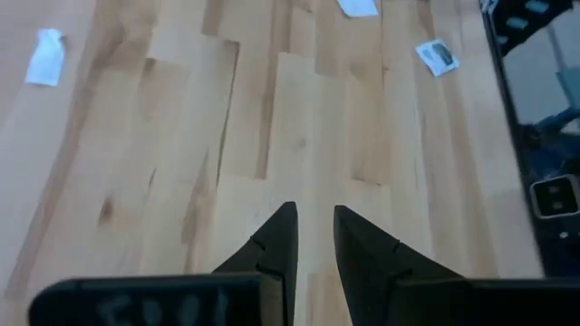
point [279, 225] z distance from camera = 0.085 metres
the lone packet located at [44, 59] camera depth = 0.262 metres
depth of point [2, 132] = 0.234 metres
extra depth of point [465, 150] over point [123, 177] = 0.108 metres
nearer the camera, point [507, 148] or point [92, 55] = Point [92, 55]
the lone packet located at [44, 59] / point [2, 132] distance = 0.076 metres
